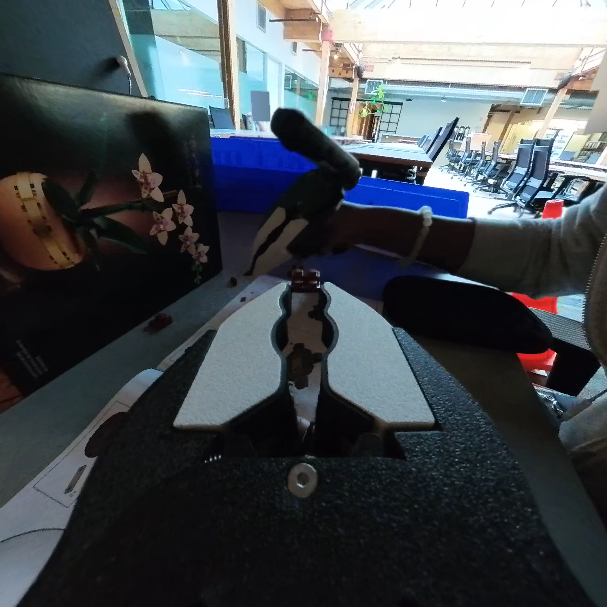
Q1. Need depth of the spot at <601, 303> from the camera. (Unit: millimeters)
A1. About 233 mm.

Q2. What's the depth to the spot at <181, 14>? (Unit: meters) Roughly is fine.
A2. About 3.84 m.

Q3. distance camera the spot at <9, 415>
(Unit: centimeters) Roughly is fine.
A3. About 17 cm.

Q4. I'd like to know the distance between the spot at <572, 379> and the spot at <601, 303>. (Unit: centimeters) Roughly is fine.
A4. About 32 cm.

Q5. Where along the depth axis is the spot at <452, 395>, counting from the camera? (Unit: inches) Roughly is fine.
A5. About 3 in.

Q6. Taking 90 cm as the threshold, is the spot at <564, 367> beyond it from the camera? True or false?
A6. False.

